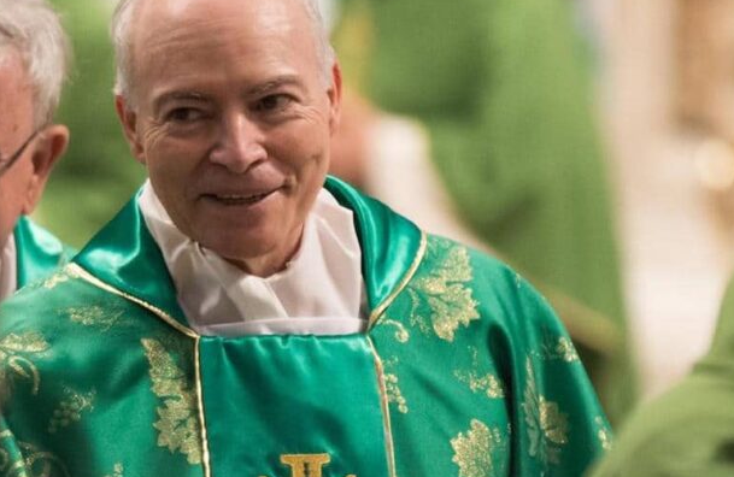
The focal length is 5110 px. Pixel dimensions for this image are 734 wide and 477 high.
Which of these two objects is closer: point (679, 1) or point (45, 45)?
point (45, 45)

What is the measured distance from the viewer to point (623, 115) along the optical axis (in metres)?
17.0

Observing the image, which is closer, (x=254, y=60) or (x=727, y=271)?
(x=254, y=60)

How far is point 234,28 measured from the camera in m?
6.56

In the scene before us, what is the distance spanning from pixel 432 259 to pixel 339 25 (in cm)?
676

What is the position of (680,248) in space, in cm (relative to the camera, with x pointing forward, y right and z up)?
(1700, 104, -3)

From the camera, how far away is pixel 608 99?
17023 millimetres

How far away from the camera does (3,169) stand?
701 cm

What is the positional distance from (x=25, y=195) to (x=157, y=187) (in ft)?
1.81

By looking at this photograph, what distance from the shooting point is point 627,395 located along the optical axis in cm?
1317

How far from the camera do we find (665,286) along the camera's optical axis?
16.9 metres

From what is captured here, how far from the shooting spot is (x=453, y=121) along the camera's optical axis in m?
13.4

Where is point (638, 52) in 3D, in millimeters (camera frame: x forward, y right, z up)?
(16831, 892, 613)

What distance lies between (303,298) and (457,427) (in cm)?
27

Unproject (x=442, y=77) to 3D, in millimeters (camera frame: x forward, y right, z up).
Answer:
(13358, 198, 420)

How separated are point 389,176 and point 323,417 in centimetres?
613

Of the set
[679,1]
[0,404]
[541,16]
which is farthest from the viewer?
[679,1]

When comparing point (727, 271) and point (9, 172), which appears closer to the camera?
point (9, 172)

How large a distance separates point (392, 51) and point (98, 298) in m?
6.66

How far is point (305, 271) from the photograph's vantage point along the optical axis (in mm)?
6795

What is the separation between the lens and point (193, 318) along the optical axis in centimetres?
680

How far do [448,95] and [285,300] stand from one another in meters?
6.59

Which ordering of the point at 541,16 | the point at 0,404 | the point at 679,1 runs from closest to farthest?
the point at 0,404
the point at 541,16
the point at 679,1
